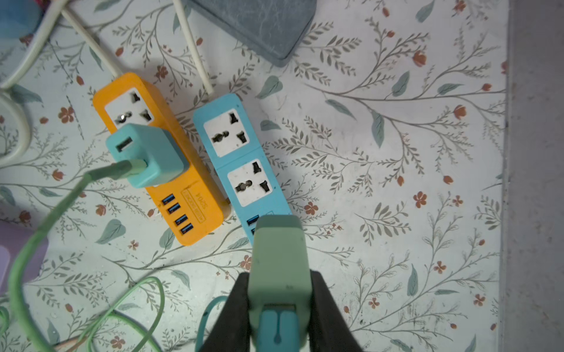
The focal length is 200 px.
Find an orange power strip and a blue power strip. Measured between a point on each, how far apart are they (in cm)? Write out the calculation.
Orange power strip: at (192, 189), depth ≈ 19.0 cm
Blue power strip: at (224, 127), depth ≈ 18.9 cm
Offset in the image plane ≈ 6.4 cm
Depth offset = 19.0 - 18.9 = 0.1 cm
Straight-line distance = √(offset in the image plane² + depth offset²) = √(6.4² + 0.1²) = 6.4 cm
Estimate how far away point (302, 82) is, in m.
0.221
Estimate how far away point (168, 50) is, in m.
0.213
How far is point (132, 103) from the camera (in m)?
0.184
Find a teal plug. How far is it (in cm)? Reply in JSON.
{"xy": [147, 143], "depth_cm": 14.3}
